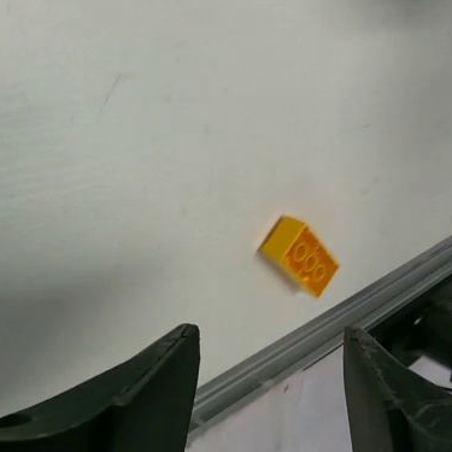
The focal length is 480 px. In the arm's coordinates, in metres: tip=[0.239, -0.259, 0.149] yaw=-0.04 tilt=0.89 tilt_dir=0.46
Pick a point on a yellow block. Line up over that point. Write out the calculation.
Yellow block: at (293, 248)
Spot straight below the gripper: (75, 227)
Error right in the picture ≈ 0.133 m
Error up in the picture ≈ -0.050 m
Picture right, in the arm's axes = (cos(yaw), sin(yaw)) = (cos(-0.04), sin(-0.04)) = (0.999, -0.040)
Picture up, in the arm's axes = (-sin(yaw), cos(yaw)) = (0.040, 0.999)
Move = error right · picture right + error up · picture up = 0.133 · (0.999, -0.040) + (-0.050) · (0.040, 0.999) = (0.131, -0.055) m
Target = tip + move = (0.239, -0.259) + (0.131, -0.055) = (0.370, -0.314) m
Length of the move = √(0.131² + (-0.055)²) = 0.142 m
Lined up before the move (within 0.02 m)? 0.142 ≥ 0.02, so no
